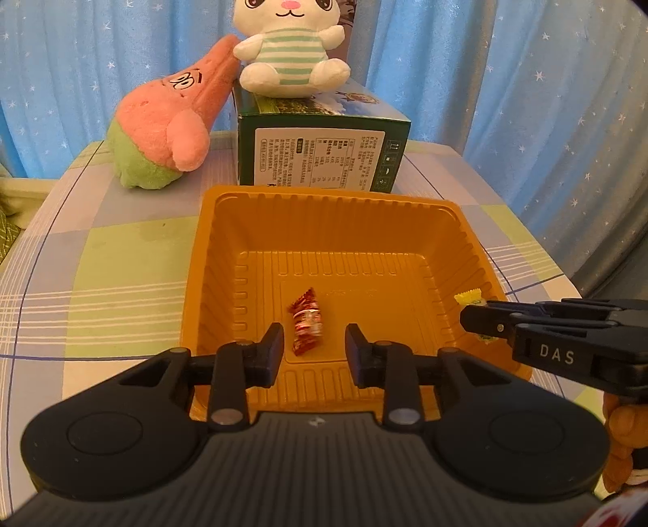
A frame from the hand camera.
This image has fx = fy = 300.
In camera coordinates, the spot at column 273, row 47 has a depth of 0.258 m.
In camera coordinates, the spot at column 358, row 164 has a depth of 0.353 m.
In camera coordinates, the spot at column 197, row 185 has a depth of 0.383 m.
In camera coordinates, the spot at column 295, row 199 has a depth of 0.282 m.
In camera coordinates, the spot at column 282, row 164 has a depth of 0.325 m.
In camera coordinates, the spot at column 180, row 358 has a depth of 0.088 m.
